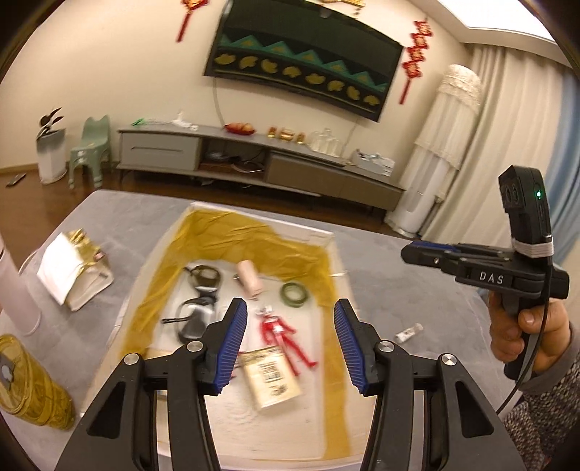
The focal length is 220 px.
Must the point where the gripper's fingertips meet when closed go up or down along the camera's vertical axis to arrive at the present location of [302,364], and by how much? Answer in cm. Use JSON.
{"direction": "down", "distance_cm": 13.0}

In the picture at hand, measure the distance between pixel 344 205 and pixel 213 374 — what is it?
6.719 ft

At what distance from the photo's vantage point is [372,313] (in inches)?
15.50

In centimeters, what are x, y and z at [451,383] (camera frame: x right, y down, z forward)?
(5.6, 4.8, 5.1)

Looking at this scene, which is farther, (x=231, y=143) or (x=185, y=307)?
(x=231, y=143)

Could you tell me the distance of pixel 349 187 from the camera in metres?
1.609

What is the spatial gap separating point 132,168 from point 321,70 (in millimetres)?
1525

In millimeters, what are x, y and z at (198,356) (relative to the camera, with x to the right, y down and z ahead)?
(-34, 41, 70)

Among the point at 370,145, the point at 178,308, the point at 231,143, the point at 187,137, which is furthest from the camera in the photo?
the point at 370,145

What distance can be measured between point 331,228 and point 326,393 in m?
0.456

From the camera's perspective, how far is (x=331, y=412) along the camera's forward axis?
0.205 metres

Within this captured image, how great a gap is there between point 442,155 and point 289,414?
6.469 feet

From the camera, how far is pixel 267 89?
4.484 ft

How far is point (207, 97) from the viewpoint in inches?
51.62

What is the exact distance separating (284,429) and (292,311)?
0.192 m

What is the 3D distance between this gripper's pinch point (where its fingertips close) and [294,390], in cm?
16.2

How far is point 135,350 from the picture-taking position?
0.173 m

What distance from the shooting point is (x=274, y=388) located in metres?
0.217

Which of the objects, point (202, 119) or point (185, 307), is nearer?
point (185, 307)

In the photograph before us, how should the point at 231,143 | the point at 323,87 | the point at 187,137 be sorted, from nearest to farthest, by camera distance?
the point at 187,137 < the point at 323,87 < the point at 231,143

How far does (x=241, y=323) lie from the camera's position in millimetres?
110

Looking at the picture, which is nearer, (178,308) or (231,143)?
(178,308)

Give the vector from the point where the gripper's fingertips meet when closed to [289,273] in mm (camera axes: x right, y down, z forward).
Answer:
(-2, 13, 253)

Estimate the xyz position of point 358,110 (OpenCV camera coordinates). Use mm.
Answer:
(540, -1068, 1472)

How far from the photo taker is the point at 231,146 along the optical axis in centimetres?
159.2

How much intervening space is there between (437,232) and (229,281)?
212.0cm

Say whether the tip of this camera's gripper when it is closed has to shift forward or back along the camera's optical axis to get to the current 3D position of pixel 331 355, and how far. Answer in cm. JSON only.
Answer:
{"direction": "forward", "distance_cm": 12.8}
